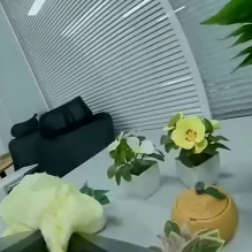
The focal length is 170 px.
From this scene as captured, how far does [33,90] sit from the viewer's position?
1395 millimetres

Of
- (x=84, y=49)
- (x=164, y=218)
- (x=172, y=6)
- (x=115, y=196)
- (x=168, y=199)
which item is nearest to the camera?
(x=164, y=218)

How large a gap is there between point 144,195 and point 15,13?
63.34 inches

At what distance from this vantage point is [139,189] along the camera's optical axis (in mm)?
374

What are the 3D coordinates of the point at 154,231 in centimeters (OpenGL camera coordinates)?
(6.1, -17.9, -28.6)

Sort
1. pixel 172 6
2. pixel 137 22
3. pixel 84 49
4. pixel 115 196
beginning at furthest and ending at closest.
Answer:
pixel 84 49
pixel 137 22
pixel 172 6
pixel 115 196

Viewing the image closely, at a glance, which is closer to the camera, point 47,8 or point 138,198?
point 138,198

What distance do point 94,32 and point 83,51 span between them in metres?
0.133

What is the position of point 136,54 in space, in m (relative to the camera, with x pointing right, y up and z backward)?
(0.059, 0.325, -0.818)

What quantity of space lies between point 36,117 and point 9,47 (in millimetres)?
766

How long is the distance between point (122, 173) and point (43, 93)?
4.082ft

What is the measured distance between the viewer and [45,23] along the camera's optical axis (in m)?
1.015

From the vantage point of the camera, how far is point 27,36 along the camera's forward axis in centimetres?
116.9

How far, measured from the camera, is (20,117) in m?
1.797

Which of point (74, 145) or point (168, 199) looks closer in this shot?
point (168, 199)

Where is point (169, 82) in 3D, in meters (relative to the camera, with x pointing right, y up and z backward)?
(0.191, 0.185, -0.790)

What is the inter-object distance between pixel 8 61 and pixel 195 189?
1.928 meters

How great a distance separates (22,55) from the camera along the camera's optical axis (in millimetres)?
1293

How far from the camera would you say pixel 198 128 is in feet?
1.037

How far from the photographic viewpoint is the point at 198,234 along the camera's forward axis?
7.20 inches

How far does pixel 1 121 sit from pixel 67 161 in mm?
2109

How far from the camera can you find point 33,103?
1.482 meters

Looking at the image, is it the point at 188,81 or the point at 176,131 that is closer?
the point at 176,131
